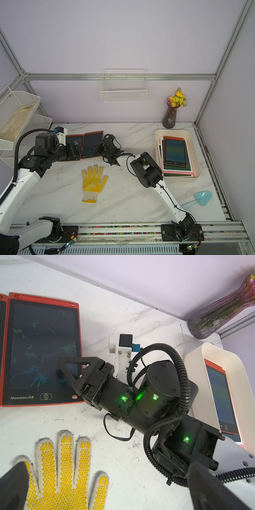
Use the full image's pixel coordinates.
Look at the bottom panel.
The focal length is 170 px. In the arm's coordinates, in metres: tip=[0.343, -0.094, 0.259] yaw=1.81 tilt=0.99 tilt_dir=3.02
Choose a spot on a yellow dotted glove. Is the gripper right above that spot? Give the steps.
Yellow dotted glove: at (64, 482)
Spot straight below the gripper: (45, 462)
Gap right in the image: about 0.034 m
Gap up in the image: about -0.029 m
Image right, in the arm's axes = (cos(yaw), sin(yaw)) = (cos(1.81), sin(1.81)) = (-0.237, 0.972)
Image up, in the arm's axes = (-sin(yaw), cos(yaw)) = (-0.972, -0.237)
Move = gap right * image right + gap up * image up = 0.034 * (-0.237, 0.972) + (-0.029) * (-0.972, -0.237) = (0.020, 0.040) m
New position = tip + move = (0.343, -0.094) + (0.020, 0.040) = (0.363, -0.054) m
Length of the move = sqrt(0.020^2 + 0.040^2) = 0.045 m
Lined up (within 0.02 m)? 0.045 >= 0.02, so no
